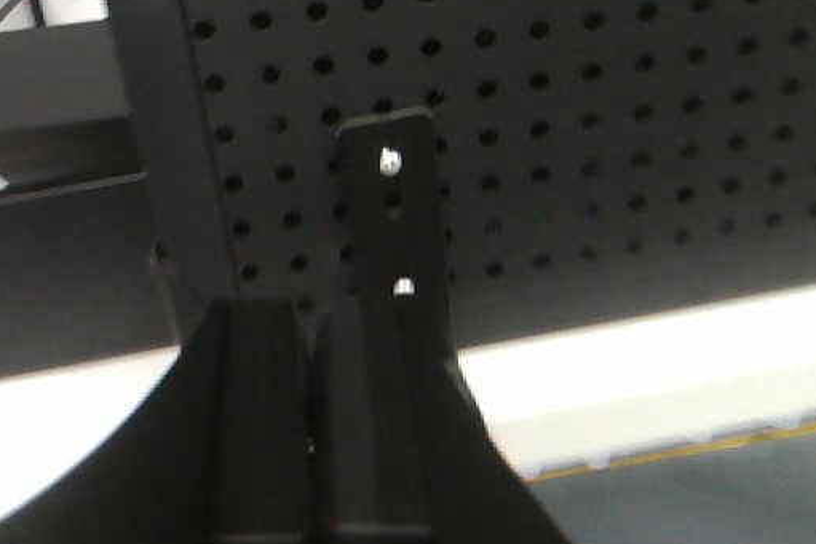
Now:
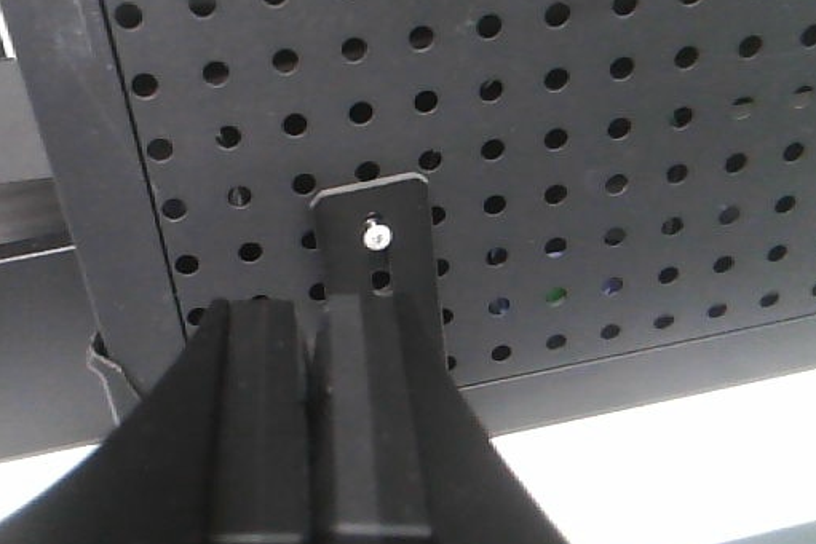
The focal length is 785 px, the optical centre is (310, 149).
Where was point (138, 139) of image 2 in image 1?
[197, 75]
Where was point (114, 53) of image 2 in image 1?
[181, 3]
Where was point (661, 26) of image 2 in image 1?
out of view
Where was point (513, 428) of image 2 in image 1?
[504, 338]
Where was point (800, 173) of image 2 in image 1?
[749, 115]
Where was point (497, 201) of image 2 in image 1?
[490, 135]
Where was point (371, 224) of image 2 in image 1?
[385, 152]
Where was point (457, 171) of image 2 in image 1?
[457, 107]
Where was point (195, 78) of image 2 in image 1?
[244, 26]
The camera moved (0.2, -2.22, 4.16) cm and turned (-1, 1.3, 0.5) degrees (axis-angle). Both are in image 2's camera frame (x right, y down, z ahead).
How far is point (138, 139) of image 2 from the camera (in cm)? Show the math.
Same point in image 1: (197, 75)
Lens distortion: small
Corrected for the turn = (197, 75) rotated by (1, -1.3, -0.5) degrees = (178, 62)
Disparity in y = 62 - 139 = -77 px
Pixels from centre = 62 - 149 = -87 px
Depth = (focal length * move down - pixels from centre * move ahead) / disparity = (785 * (-2.22) - (-87) * 4.16) / (-77) = (-1742.7 - (-361.92)) / (-77) = -1380.78 / (-77) = 17.9 cm
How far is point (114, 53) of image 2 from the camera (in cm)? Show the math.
Same point in image 1: (181, 3)
Lens distortion: small
Corrected for the turn = (181, 3) rotated by (1, -1.3, -0.5) degrees = (161, -11)
Disparity in y = -11 - 53 = -64 px
Pixels from centre = -11 - 149 = -160 px
Depth = (focal length * move down - pixels from centre * move ahead) / disparity = (785 * (-2.22) - (-160) * 4.16) / (-64) = (-1742.7 - (-665.6)) / (-64) = -1077.1 / (-64) = 16.8 cm
